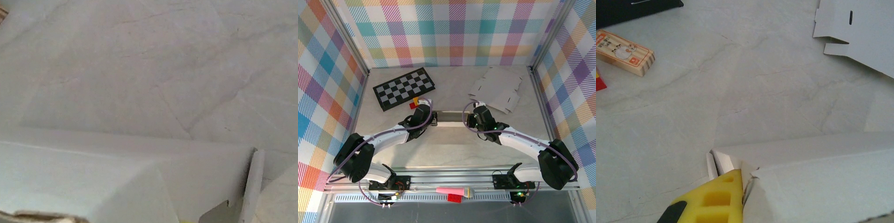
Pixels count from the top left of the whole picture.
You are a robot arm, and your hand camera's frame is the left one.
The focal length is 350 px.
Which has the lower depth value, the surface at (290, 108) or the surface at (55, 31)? the surface at (290, 108)
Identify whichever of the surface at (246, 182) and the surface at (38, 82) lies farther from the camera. the surface at (38, 82)
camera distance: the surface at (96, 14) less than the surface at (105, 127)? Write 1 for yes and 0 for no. 0
